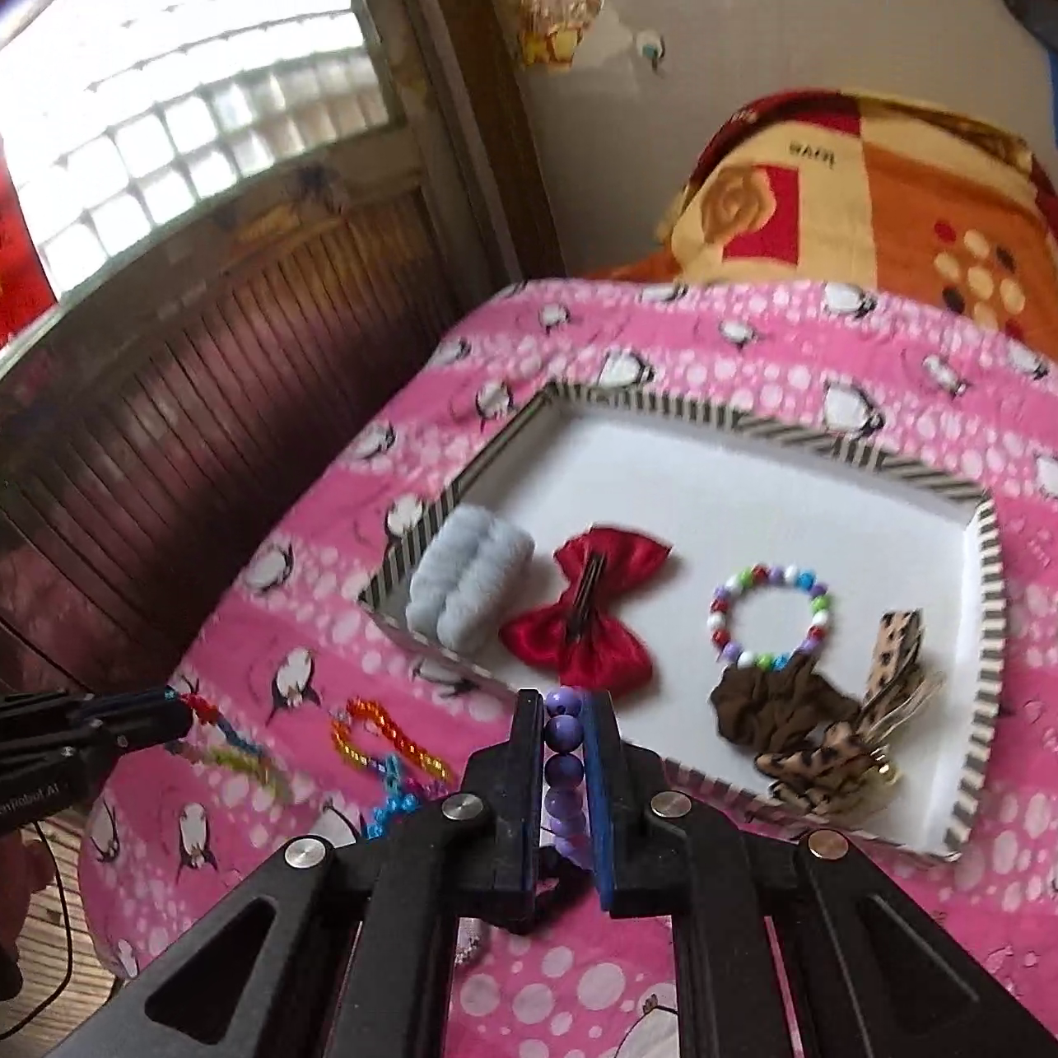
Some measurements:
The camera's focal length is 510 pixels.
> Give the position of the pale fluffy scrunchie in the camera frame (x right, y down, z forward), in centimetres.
[-4.2, 1.1, 25.9]
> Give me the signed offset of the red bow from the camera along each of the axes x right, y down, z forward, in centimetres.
[1.9, 2.2, 26.1]
